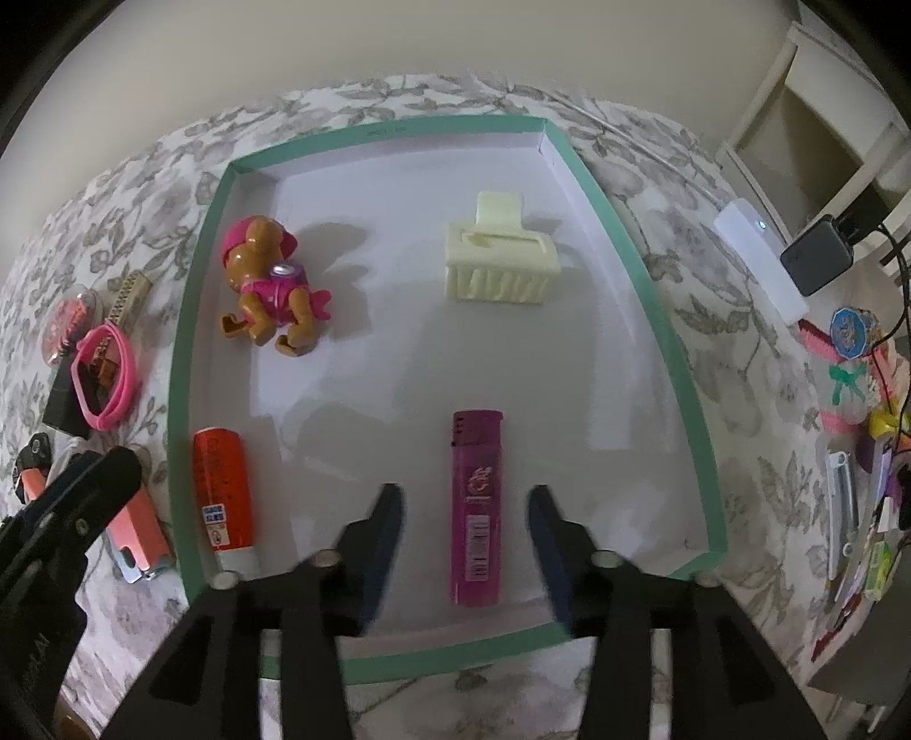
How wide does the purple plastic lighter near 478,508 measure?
~0.7 inches

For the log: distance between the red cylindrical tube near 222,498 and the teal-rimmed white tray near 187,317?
~3.6 inches

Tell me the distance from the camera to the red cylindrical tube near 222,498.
~4.5 inches

